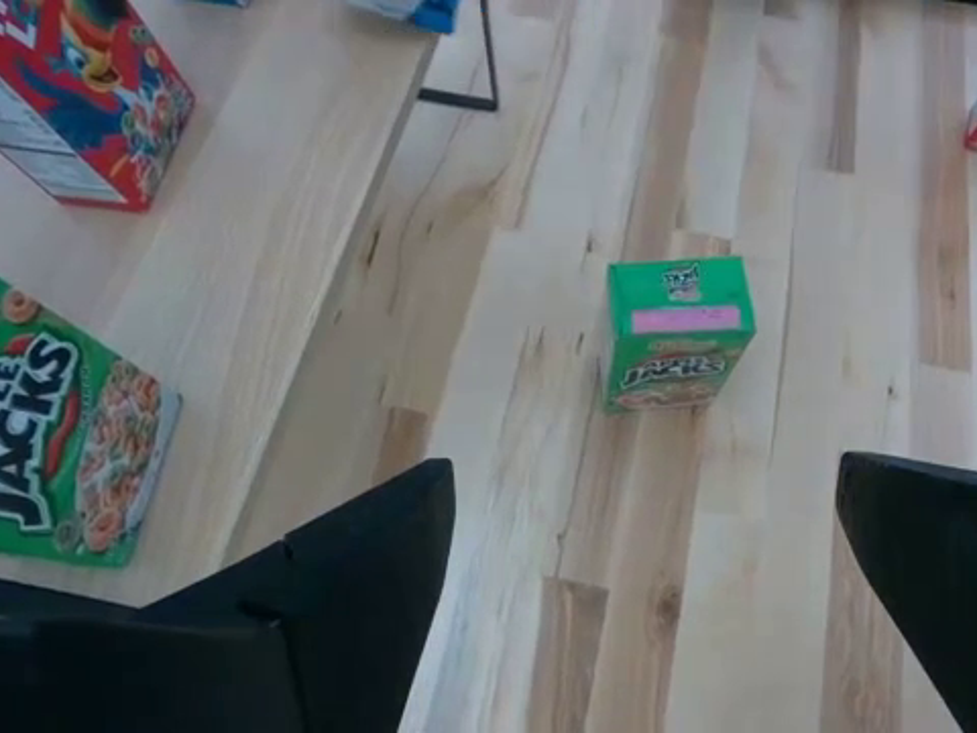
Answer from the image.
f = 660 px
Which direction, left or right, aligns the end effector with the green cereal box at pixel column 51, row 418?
left
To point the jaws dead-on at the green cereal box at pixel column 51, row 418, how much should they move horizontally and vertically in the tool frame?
7.1 inches left, 1.1 inches down
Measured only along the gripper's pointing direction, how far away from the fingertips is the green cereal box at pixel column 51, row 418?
3.7 inches
